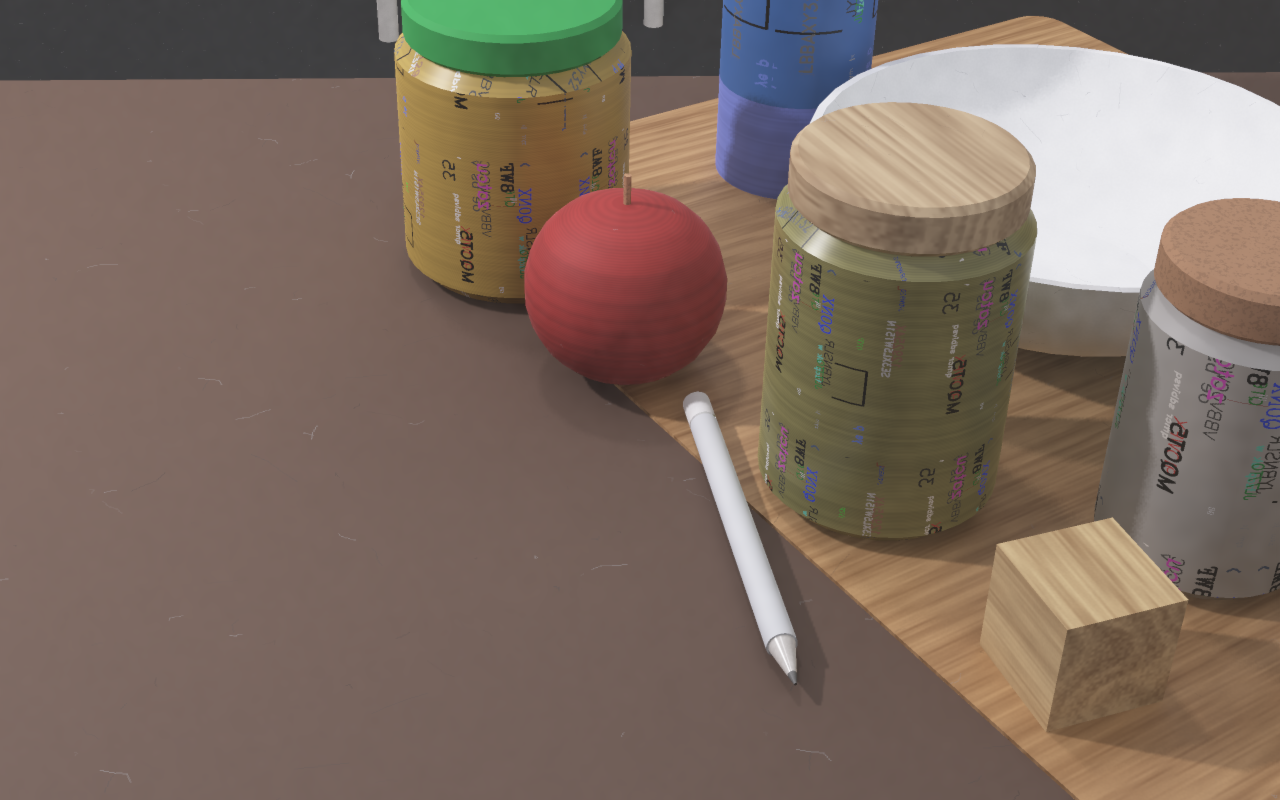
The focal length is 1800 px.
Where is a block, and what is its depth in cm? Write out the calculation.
Position in the image: (1081, 623)
Endpoints: (983, 648), (1183, 595)
Size in pixels = sqrt((1183 - 983)^2 + (648 - 595)^2) = 207 px
Physical size ≈ 5.8 cm
Distance = focal length * physical size / size in pixels = 1800 * 5.8 / 207 = 50.4 cm
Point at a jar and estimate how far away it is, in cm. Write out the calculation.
Position in the image: (894, 317)
Endpoints: (883, 540), (914, 103)
Size in pixels = sqrt((914 - 883)^2 + (540 - 103)^2) = 438 px
Physical size ≈ 12.9 cm
Distance = focal length * physical size / size in pixels = 1800 * 12.9 / 438 = 53.0 cm
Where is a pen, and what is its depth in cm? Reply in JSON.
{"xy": [742, 534], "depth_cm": 52.9}
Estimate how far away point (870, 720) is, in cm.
48.1
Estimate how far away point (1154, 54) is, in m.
2.548
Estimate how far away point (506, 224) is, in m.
0.623
